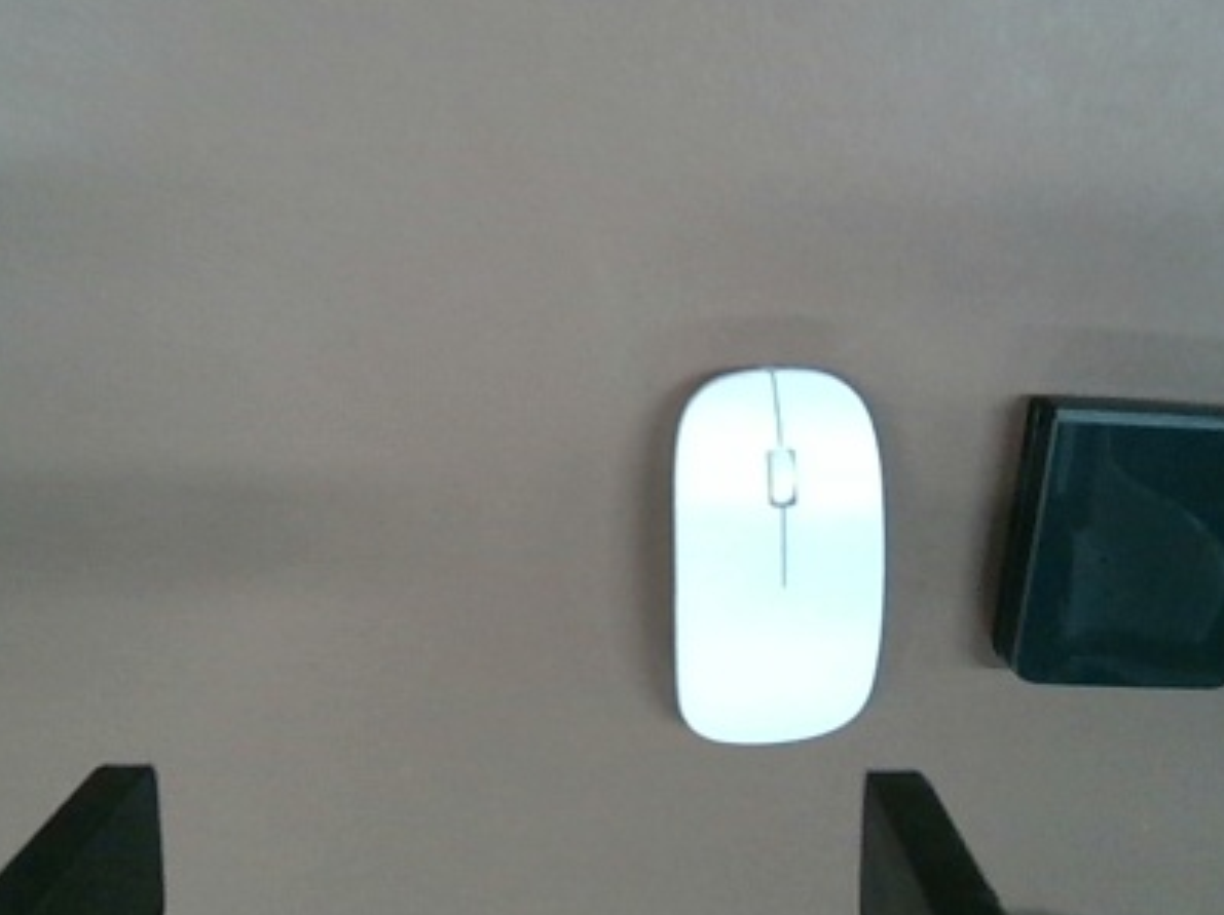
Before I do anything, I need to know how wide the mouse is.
approx. 5.6cm
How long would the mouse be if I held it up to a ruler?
approx. 10.8cm
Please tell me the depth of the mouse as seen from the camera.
approx. 31.6cm
